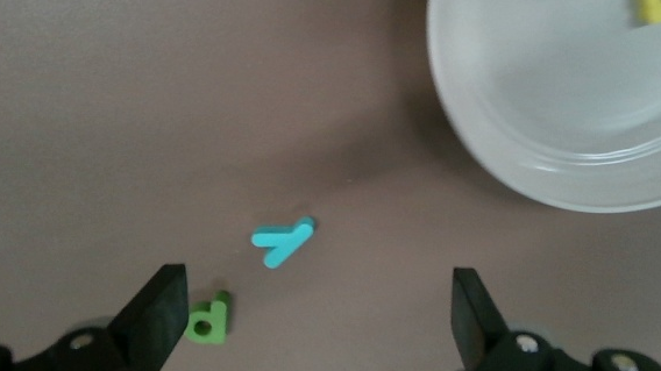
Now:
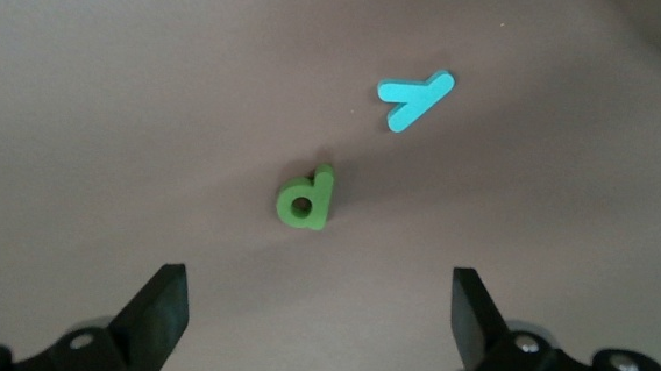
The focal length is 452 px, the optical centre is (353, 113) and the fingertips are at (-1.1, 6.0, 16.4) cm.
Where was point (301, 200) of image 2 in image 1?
[203, 323]
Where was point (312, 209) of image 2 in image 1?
[212, 329]
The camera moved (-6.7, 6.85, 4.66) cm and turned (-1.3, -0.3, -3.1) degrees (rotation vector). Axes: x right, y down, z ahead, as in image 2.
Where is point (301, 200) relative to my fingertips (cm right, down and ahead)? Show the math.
In image 1: (203, 323)
Lens distortion: small
Without the rotation = (203, 323) rotated by (1.3, 0.3, 3.1) degrees = (196, 302)
Disparity in x = 196 - 301 = -105 px
Pixels from centre = 196 - 353 = -157 px
Depth = (focal length * move right - pixels from centre * move ahead) / disparity = (452 * (-6.7) - (-157) * 4.66) / (-105) = (-3028.4 - (-731.62)) / (-105) = -2296.78 / (-105) = 21.9 cm
Right of the camera = (x - centre x) * depth / focal length = (301 - 353) * 21.9 / 452 = -2.5 cm
Down from the camera = (y - centre y) * depth / focal length = (200 - 113) * 21.9 / 452 = 4.2 cm
From the fingertips = (right, down, depth) - fingertips = (-2.5, 4.2, 21.9) - (-1.1, 6.0, 16.4) = (-1.4, -1.8, 5.5) cm
Between the fingers? no
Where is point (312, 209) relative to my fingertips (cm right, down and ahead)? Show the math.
In image 1: (212, 329)
Lens distortion: small
Without the rotation = (212, 329) rotated by (1.3, 0.3, 3.1) degrees = (205, 308)
Disparity in x = 205 - 312 = -107 px
Pixels from centre = 205 - 353 = -148 px
Depth = (focal length * move right - pixels from centre * move ahead) / disparity = (452 * (-6.7) - (-148) * 4.66) / (-107) = (-3028.4 - (-689.68)) / (-107) = -2338.72 / (-107) = 21.9 cm
Right of the camera = (x - centre x) * depth / focal length = (312 - 353) * 21.9 / 452 = -2.0 cm
Down from the camera = (y - centre y) * depth / focal length = (209 - 113) * 21.9 / 452 = 4.7 cm
From the fingertips = (right, down, depth) - fingertips = (-2.0, 4.7, 21.9) - (-1.1, 6.0, 16.4) = (-0.9, -1.3, 5.5) cm
Between the fingers? no
